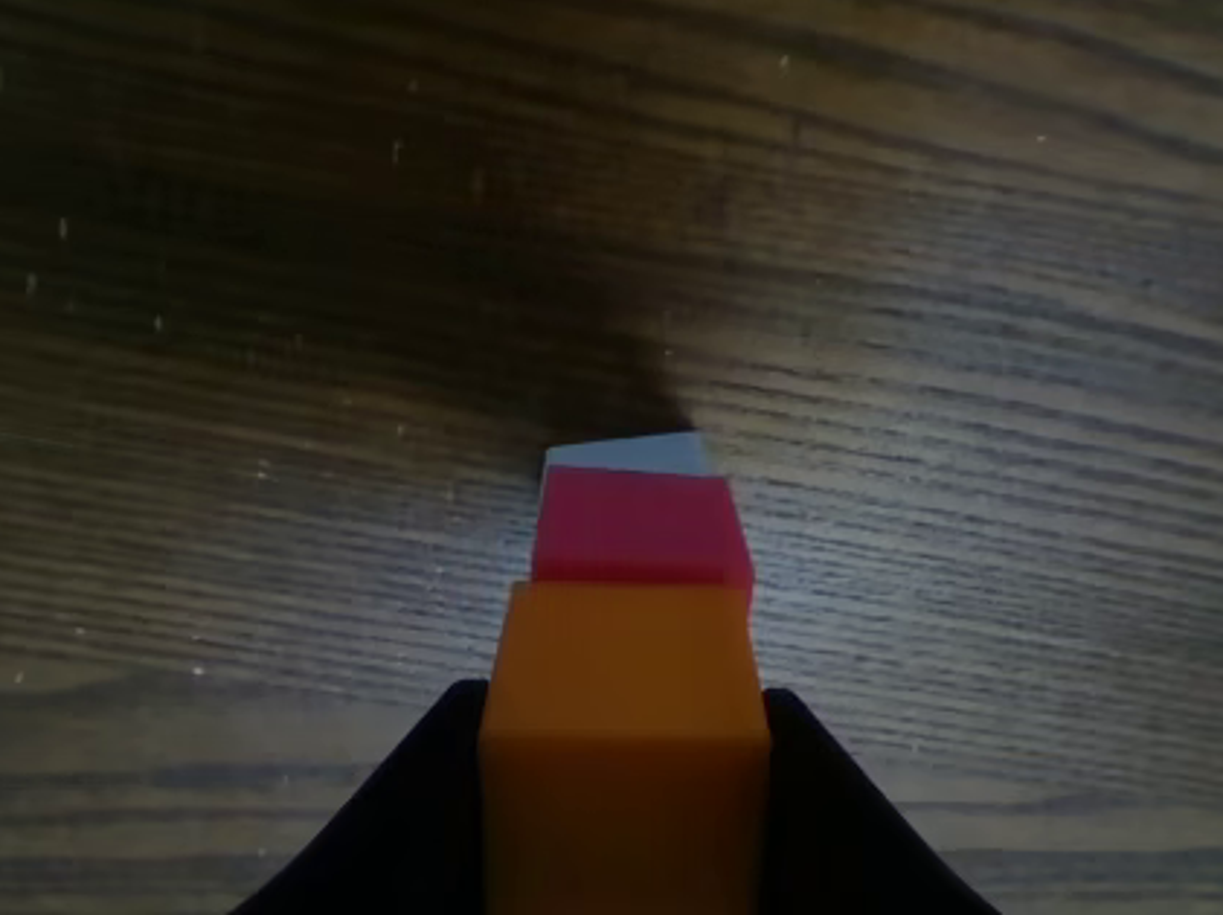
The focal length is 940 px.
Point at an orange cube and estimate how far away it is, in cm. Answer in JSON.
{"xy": [626, 742], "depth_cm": 7.9}
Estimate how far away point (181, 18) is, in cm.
13.8
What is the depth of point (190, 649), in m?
0.169
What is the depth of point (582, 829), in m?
0.080
